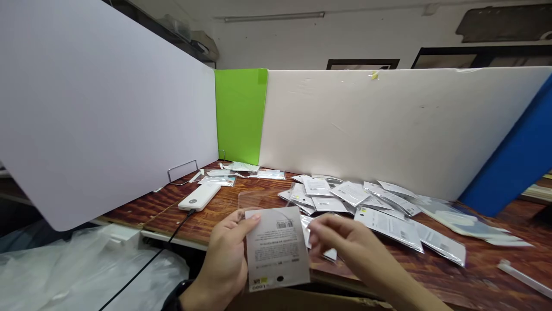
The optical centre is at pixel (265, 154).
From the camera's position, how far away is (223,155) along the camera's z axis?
2.660 ft

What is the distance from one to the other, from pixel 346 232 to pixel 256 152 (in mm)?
601

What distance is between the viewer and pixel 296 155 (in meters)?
0.669

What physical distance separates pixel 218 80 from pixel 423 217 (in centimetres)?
105.2

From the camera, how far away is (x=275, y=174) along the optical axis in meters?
0.677

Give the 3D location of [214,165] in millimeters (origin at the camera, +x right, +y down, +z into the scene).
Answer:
(-284, 78, 752)

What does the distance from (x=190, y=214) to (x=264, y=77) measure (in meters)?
0.699

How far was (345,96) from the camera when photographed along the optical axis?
537 millimetres

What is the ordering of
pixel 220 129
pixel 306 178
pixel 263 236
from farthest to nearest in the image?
pixel 220 129
pixel 306 178
pixel 263 236

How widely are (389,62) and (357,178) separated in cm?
201.2

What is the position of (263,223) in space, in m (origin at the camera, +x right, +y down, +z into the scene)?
(-0.004, 0.137, 0.205)

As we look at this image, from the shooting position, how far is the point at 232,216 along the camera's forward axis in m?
0.208

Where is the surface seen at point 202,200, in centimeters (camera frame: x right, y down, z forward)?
(-18.8, 17.8, 40.3)

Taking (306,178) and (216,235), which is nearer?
(216,235)

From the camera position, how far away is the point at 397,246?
0.321m

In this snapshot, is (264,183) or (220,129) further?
(220,129)

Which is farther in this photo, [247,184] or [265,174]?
[265,174]

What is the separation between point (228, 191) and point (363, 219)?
1.395 feet

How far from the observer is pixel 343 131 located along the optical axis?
57.8 centimetres

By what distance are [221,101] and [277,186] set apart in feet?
1.974

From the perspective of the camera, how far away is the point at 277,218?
20.9 cm

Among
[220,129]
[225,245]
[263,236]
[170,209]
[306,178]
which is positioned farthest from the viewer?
[220,129]

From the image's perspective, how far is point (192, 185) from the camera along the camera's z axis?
521 millimetres
